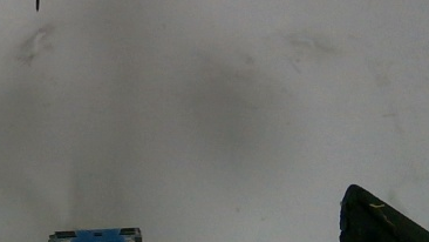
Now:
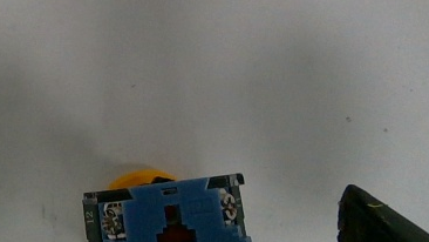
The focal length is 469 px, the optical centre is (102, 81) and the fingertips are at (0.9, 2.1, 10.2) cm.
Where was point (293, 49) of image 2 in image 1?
[202, 158]
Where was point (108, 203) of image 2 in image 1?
[62, 240]
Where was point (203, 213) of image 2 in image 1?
out of view
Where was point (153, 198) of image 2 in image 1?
[88, 237]
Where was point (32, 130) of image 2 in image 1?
[17, 201]
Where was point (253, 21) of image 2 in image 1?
[177, 136]
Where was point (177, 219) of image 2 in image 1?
out of view
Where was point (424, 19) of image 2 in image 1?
[294, 143]
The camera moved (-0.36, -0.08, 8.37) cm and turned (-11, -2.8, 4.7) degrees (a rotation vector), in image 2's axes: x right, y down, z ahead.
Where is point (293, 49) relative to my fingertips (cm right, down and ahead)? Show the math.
In image 1: (202, 158)
Lens distortion: small
Without the rotation = (202, 158) rotated by (11, 2.8, -4.7) degrees = (227, 58)
Parallax in x = 227 - 293 = -66 px
Pixels from centre = 227 - 102 = 125 px
Depth = (focal length * move right - pixels from centre * move ahead) / parallax = (469 * (-0.36) - 125 * 8.37) / (-66) = (-168.84 - 1046.25) / (-66) = -1215.09 / (-66) = 18.4 cm
Right of the camera = (x - centre x) * depth / focal length = (293 - 102) * 18.4 / 469 = 7.5 cm
Down from the camera = (y - centre y) * depth / focal length = (49 - 81) * 18.4 / 469 = -1.3 cm
Offset = (right, down, depth) - fingertips = (7.5, -1.3, 18.4) - (0.9, 2.1, 10.2) = (6.6, -3.4, 8.2) cm
Between the fingers? no
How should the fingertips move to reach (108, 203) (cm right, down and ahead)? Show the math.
In image 1: (62, 240)
Lens distortion: small
Without the rotation = (62, 240) rotated by (11, 2.8, -4.7) degrees = (95, 146)
Parallax in y = 146 - 203 = -57 px
Pixels from centre = 146 - 81 = 65 px
Depth = (focal length * move down - pixels from centre * move ahead) / parallax = (469 * (-0.08) - 65 * 8.37) / (-57) = (-37.52 - 544.05) / (-57) = -581.57 / (-57) = 10.2 cm
Right of the camera = (x - centre x) * depth / focal length = (108 - 102) * 10.2 / 469 = 0.1 cm
Down from the camera = (y - centre y) * depth / focal length = (203 - 81) * 10.2 / 469 = 2.7 cm
Offset = (right, down, depth) - fingertips = (0.1, 2.7, 10.2) - (0.9, 2.1, 10.2) = (-0.8, 0.6, 0.0) cm
Between the fingers? yes
